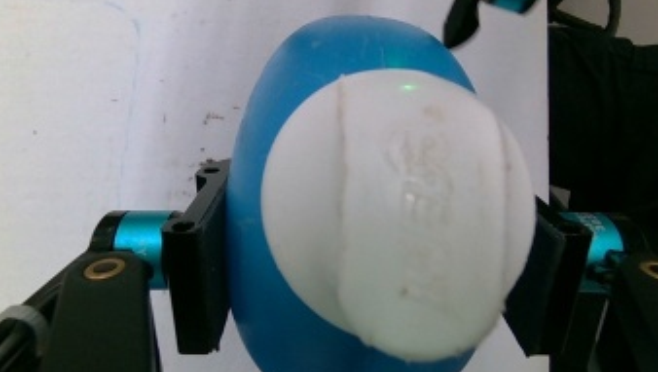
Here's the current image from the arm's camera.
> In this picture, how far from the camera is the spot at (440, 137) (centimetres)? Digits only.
6.3
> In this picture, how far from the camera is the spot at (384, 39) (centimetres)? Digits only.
8.5
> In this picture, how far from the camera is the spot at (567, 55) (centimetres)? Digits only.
43.1
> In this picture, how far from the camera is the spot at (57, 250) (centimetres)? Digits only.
28.5
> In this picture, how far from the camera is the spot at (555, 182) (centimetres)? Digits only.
45.9
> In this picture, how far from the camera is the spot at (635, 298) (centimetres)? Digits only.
6.5
